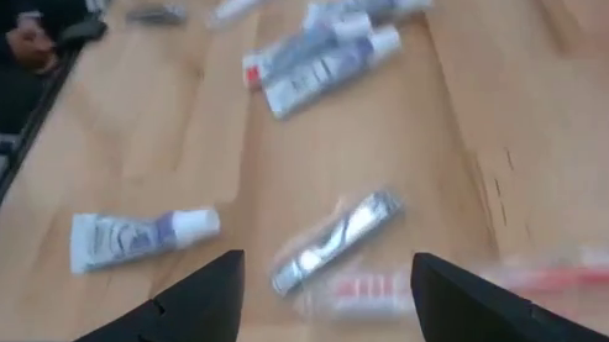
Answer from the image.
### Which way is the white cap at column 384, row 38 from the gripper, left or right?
right

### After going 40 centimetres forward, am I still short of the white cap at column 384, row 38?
no

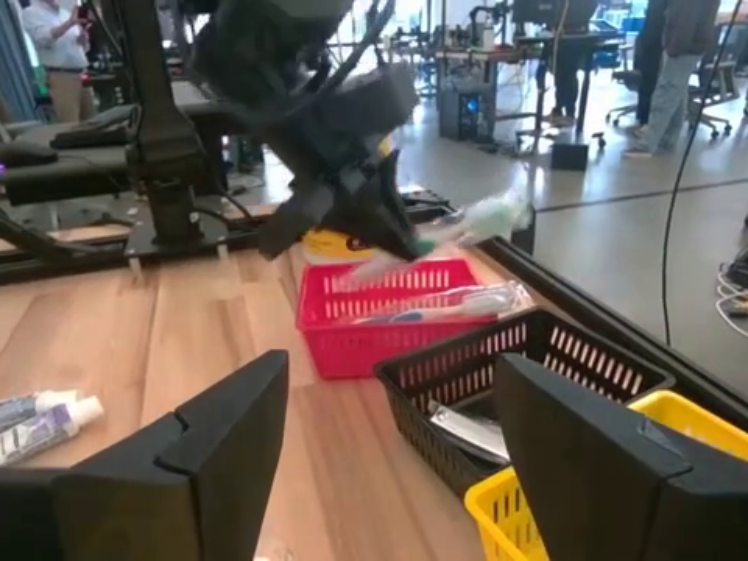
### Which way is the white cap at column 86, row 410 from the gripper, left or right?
left

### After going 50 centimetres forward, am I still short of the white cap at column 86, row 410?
no

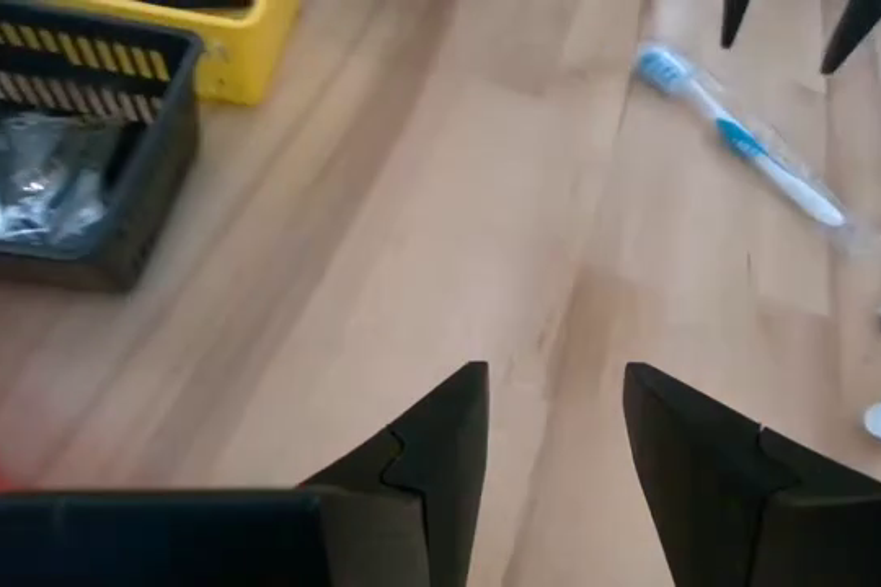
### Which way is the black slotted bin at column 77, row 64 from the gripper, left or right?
left

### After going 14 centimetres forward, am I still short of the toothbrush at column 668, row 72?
yes

